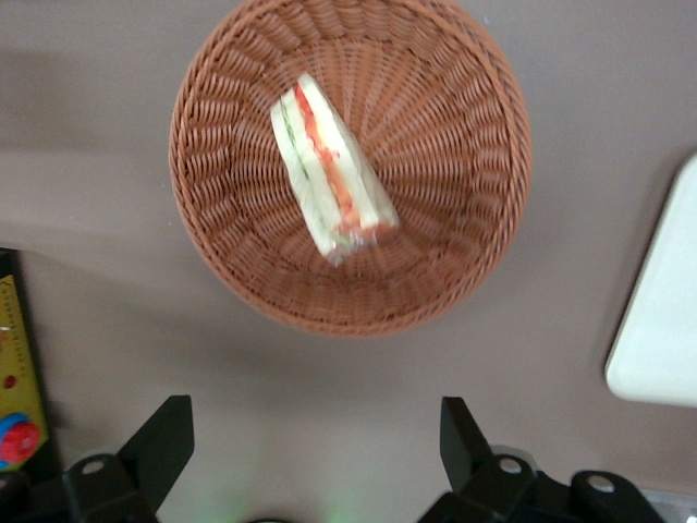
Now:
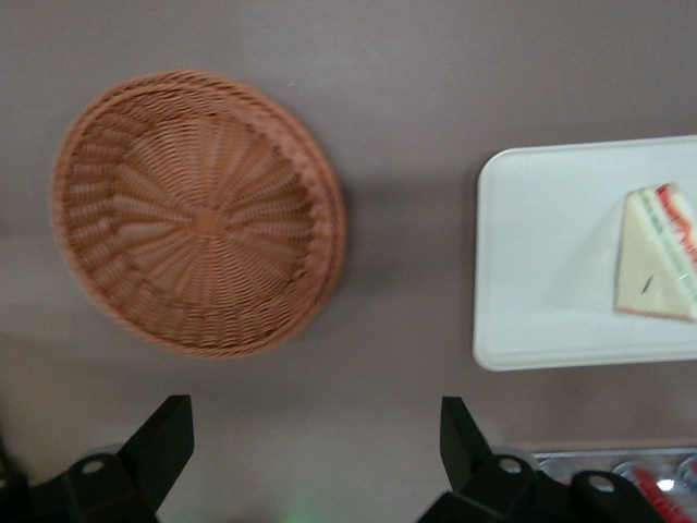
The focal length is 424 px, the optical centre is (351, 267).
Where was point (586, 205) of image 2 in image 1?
out of view
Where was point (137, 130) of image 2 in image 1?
[288, 45]
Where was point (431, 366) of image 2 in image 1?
[549, 380]
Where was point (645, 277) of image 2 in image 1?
out of view
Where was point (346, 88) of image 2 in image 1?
[554, 36]
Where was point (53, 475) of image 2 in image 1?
[94, 427]
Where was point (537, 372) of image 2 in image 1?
[666, 406]
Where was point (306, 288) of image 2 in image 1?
[447, 270]
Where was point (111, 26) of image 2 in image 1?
out of view
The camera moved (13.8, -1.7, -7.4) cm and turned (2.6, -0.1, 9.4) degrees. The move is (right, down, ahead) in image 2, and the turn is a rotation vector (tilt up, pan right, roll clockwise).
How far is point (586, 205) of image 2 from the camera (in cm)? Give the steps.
In image 1: out of view, so can't triangulate
Depth by eye ≈ 45.8 cm
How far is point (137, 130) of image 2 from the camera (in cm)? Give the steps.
In image 1: (288, 45)
Lens distortion: small
With the camera's turn undone = (288, 45) rotated by (-2.6, 0.1, -9.4) degrees = (257, 82)
Shift in x = 257 - 137 = 120 px
Pixels from centre = 257 - 351 = -94 px
Depth = (focal length · move right - pixels from centre · move ahead) / shift = (424 · 13.8 - (-94) · (-7.4)) / 120 = (5851.2 - 695.6) / 120 = 5155.6 / 120 = 43.0 cm
